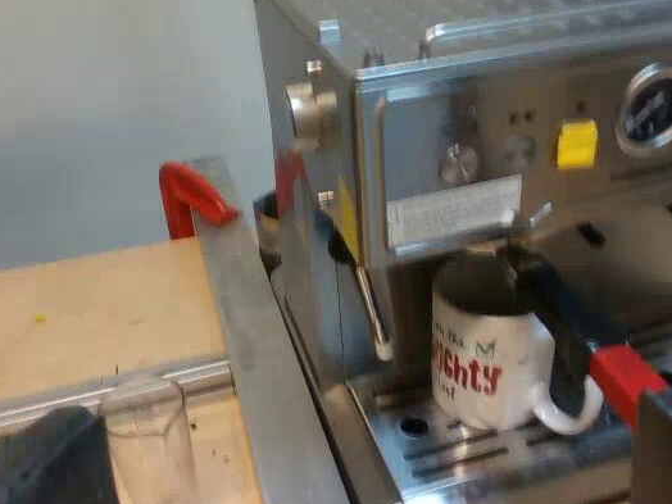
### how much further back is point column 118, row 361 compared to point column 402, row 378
around 0.122 m

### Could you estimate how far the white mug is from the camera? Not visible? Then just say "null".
around 0.477 m

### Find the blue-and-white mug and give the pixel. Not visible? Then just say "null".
null

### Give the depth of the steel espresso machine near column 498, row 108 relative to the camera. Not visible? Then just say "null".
around 0.349 m

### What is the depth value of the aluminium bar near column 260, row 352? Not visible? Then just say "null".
around 0.598 m

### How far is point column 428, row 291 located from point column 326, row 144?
around 0.174 m

